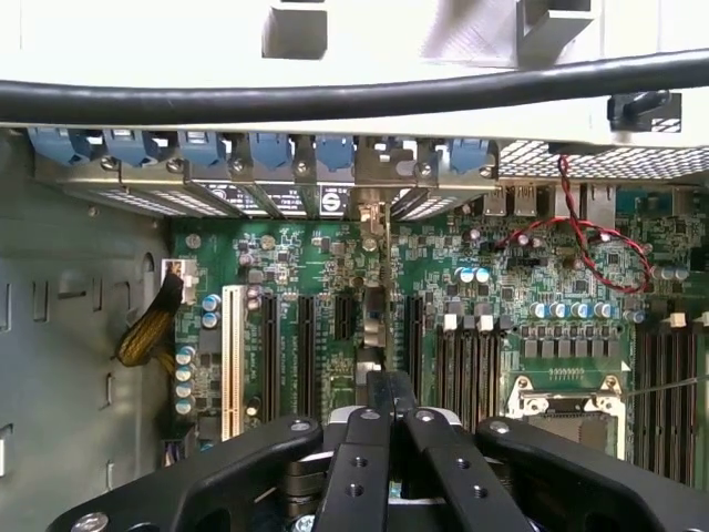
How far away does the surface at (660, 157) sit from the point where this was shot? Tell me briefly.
17.8cm or so.
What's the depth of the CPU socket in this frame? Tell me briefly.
Estimated at 26.0cm.
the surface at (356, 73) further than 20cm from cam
No
